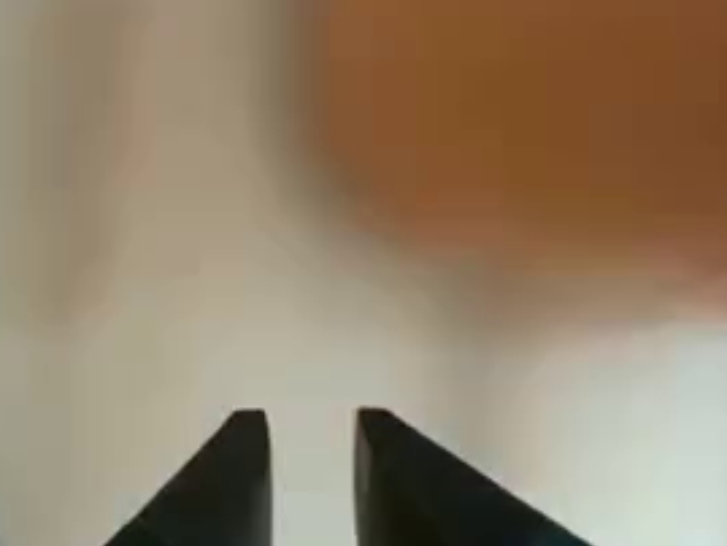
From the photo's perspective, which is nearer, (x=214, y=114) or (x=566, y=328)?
(x=214, y=114)

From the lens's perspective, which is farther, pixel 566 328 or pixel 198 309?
pixel 566 328

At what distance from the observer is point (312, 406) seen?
0.750 feet

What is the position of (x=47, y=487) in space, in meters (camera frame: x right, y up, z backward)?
(-0.064, -0.044, -0.170)

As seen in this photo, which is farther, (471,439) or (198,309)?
(471,439)

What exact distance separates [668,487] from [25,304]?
0.962 feet

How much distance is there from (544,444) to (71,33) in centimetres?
20.9

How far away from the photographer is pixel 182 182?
0.664 ft

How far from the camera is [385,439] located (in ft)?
0.321

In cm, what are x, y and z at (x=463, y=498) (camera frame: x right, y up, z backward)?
(0.9, -2.1, -8.1)

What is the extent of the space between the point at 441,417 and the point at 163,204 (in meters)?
0.116

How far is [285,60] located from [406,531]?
0.560 feet

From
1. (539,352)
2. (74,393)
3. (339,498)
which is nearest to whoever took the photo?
(74,393)

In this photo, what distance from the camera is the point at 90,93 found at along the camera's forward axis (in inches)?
7.31

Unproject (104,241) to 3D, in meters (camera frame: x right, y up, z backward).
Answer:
(-0.057, 0.007, -0.185)

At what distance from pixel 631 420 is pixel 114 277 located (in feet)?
0.782

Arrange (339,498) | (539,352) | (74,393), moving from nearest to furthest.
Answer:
(74,393), (339,498), (539,352)

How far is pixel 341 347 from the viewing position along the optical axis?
0.784 feet

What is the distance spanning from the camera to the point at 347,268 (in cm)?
24.2

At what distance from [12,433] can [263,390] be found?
0.221ft

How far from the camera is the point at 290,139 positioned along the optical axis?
230 millimetres

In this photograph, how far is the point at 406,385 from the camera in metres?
0.258

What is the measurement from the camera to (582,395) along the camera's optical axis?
0.331m
